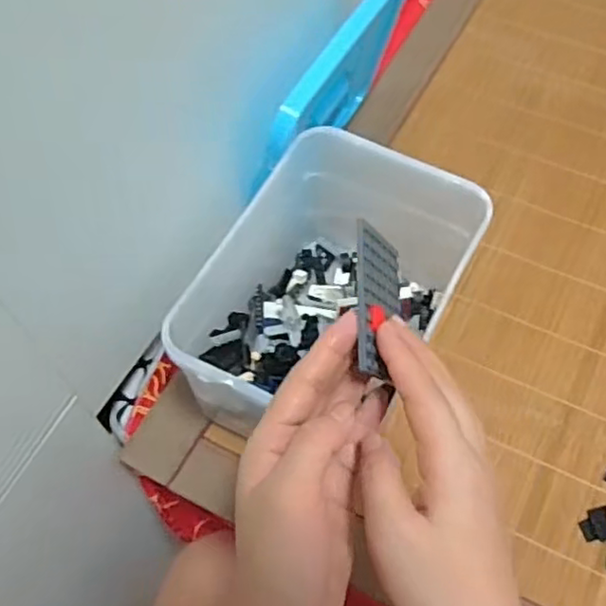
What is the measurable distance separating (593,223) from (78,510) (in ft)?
1.633

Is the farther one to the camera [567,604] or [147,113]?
[147,113]

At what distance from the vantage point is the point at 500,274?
567mm

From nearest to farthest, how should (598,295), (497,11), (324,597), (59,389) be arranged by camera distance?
(324,597)
(59,389)
(598,295)
(497,11)

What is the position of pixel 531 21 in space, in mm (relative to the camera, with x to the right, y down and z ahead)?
(249, -301, 751)

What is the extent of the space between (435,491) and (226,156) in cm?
46.9

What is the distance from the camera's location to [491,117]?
26.51 inches

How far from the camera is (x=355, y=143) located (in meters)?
0.489

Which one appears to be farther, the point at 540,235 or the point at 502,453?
the point at 540,235

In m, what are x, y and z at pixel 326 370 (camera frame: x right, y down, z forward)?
(0.012, 0.034, 0.315)

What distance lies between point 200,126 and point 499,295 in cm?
32.2

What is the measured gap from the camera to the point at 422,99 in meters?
0.687

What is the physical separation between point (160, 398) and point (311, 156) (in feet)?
0.711

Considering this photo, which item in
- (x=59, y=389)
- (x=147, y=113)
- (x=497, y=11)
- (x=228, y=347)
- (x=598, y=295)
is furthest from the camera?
(x=497, y=11)

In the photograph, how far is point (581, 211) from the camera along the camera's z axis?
605 millimetres

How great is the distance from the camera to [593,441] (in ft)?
1.577

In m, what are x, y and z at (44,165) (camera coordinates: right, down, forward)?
(-0.201, -0.103, 0.526)

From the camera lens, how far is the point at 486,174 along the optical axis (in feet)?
2.081

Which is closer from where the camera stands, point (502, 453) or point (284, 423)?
point (284, 423)

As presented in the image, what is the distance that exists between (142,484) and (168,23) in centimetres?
41.1

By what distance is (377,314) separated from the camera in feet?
1.075

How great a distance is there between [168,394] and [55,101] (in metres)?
0.248

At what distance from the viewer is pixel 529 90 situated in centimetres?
69.3
